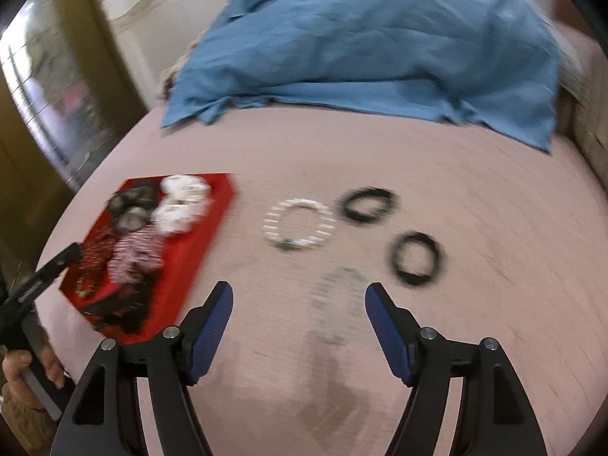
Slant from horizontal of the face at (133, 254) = 7 deg
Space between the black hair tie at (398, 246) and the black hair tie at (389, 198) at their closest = 2.8 centimetres
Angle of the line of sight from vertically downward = 38 deg
